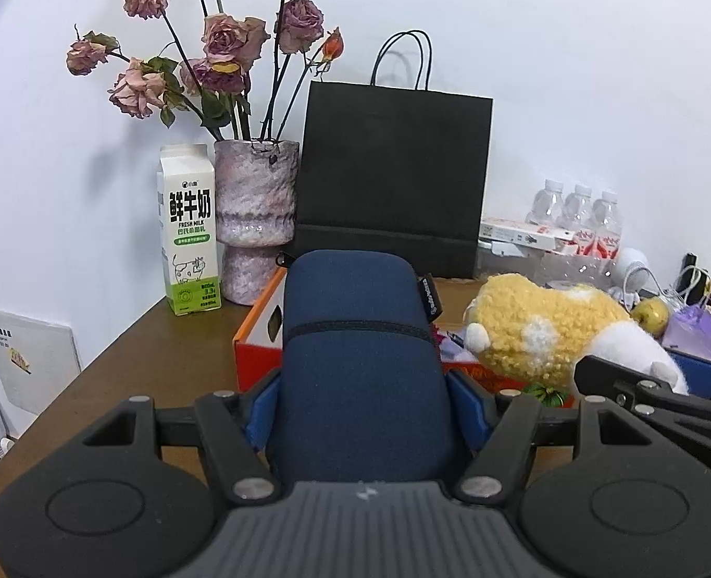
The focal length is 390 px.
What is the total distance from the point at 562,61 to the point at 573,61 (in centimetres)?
2.4

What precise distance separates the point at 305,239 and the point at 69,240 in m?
0.551

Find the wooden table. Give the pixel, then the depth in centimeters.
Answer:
(161, 349), 42.4 centimeters

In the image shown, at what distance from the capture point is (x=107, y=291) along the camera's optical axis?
0.690 meters

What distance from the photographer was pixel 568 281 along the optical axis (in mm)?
599

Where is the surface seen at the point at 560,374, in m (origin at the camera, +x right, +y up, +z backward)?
(0.102, -0.043, -0.171)

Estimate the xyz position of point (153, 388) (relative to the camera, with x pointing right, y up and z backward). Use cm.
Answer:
(-20.7, -10.3, -35.1)

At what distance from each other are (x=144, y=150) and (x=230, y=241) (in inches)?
11.37

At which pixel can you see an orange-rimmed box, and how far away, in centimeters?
(258, 328), 37.3 centimeters

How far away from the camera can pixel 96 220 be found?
2.097 ft

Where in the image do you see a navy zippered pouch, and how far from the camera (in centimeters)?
[359,349], 13.7 centimeters

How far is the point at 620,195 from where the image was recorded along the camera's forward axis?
0.594 m

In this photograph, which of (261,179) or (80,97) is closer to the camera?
(261,179)

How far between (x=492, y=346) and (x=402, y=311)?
56 mm

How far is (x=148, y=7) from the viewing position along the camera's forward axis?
1.156 ft

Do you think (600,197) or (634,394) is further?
(600,197)

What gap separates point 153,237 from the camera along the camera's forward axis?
2.132ft

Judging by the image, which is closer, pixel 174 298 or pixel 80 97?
pixel 174 298

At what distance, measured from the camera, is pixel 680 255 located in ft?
2.055

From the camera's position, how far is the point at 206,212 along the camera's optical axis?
1.611ft
